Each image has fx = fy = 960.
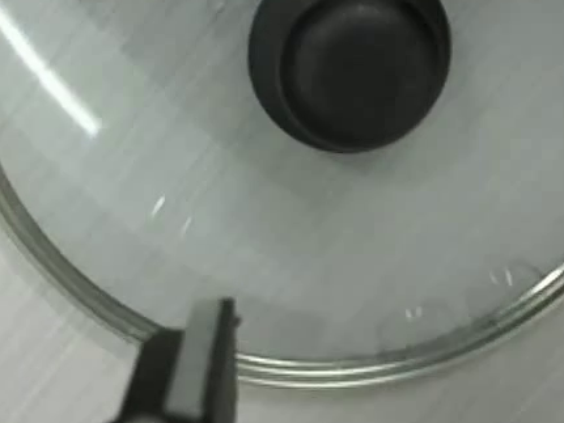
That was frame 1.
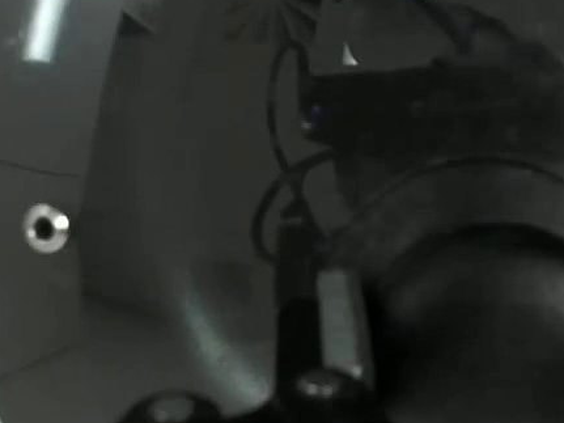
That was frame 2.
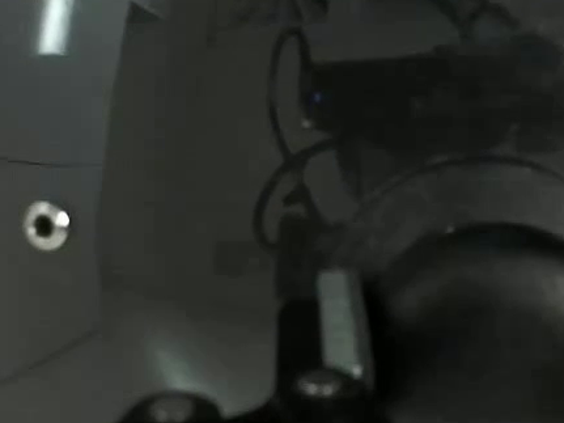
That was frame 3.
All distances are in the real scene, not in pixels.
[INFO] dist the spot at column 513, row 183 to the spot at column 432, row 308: 0.03 m
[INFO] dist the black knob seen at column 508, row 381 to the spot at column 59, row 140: 0.11 m
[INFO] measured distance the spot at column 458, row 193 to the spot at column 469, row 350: 0.03 m
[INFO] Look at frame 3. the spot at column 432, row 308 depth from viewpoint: 0.15 m
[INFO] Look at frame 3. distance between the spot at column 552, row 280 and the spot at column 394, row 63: 0.07 m
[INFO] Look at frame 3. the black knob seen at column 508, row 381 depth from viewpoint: 0.15 m
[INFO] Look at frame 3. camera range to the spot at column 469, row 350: 0.15 m
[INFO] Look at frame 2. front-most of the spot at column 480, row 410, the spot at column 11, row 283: The spot at column 480, row 410
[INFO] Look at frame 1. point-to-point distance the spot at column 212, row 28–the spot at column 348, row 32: 0.07 m
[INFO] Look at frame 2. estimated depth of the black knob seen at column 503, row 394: 0.15 m
